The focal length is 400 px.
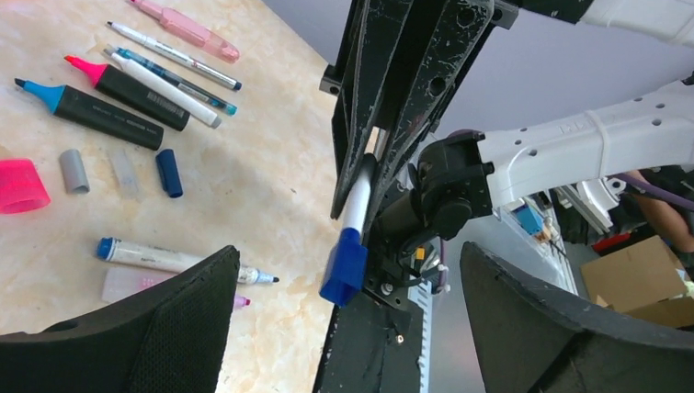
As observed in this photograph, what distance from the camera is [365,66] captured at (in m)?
0.19

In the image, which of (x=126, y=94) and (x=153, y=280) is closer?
(x=153, y=280)

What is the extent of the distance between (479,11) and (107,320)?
18.0cm

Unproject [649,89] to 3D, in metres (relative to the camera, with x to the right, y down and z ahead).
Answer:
(0.480, -0.170, 0.619)

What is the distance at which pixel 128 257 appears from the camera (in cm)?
26.5

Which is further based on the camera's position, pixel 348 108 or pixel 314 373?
pixel 314 373

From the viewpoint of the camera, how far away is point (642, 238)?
336.3 cm

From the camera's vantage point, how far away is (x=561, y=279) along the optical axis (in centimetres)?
82.7

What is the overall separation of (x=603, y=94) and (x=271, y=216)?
0.58 m

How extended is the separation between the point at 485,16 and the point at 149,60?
31.5 cm

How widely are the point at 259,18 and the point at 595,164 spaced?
0.45 m

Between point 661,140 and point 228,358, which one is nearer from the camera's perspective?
point 228,358

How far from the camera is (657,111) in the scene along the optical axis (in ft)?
1.12

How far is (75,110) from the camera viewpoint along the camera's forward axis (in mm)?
290

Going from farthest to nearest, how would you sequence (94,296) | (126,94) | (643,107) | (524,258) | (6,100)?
(524,258), (643,107), (126,94), (6,100), (94,296)

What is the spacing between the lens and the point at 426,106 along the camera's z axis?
0.20 m

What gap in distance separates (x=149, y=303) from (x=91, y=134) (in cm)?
27.1

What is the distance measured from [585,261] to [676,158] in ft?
12.41

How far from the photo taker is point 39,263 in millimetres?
241

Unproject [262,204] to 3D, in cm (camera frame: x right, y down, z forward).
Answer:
(-8.2, 0.8, 38.6)

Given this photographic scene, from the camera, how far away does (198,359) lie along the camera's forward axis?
0.11m

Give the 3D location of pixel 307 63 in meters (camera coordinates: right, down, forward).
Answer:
(-0.057, -0.193, 0.579)

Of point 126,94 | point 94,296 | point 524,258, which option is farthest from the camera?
point 524,258
